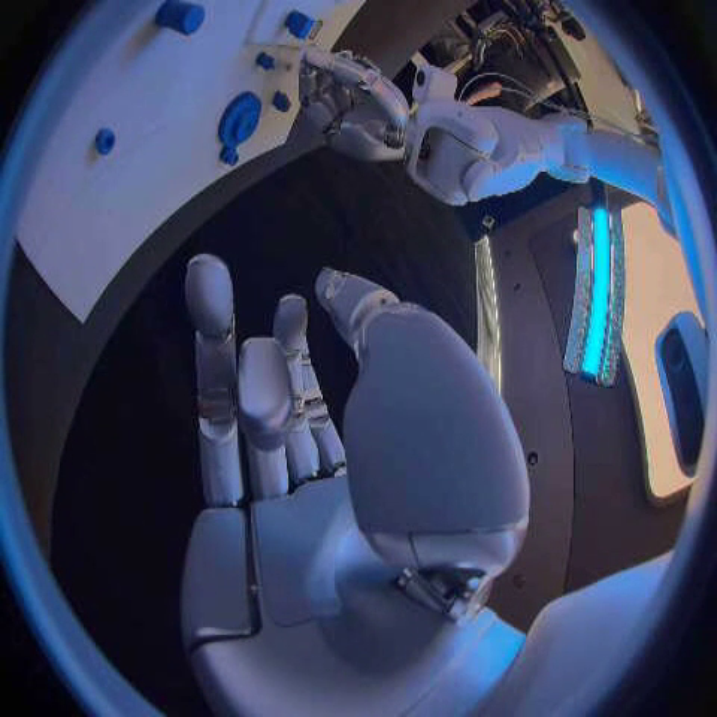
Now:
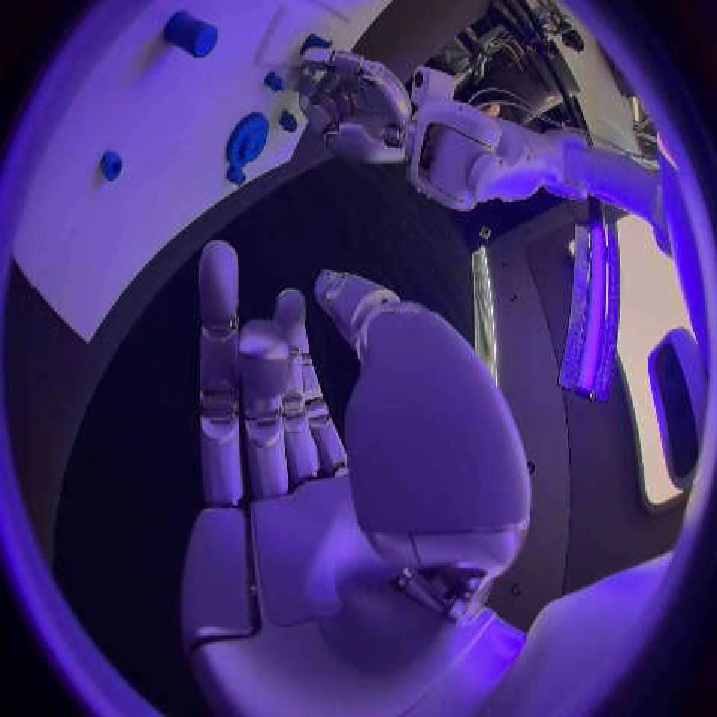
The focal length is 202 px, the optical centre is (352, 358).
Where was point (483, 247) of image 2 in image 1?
[486, 236]
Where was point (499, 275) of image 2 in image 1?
[502, 264]
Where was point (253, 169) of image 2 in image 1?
[246, 150]
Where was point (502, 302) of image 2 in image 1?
[505, 291]
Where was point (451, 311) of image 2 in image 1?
[454, 300]
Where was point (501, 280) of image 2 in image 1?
[504, 269]
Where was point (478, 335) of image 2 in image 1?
[481, 323]
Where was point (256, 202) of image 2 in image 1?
[251, 187]
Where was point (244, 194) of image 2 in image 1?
[238, 177]
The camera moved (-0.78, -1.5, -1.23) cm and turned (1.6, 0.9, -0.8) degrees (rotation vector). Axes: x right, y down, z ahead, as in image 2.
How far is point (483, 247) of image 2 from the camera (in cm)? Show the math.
In image 1: (486, 236)
Lens distortion: too large to triangulate
Estimated depth: about 213.5 cm
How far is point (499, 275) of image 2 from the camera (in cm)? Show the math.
In image 1: (502, 264)
Lens distortion: too large to triangulate
Estimated depth: about 175.1 cm
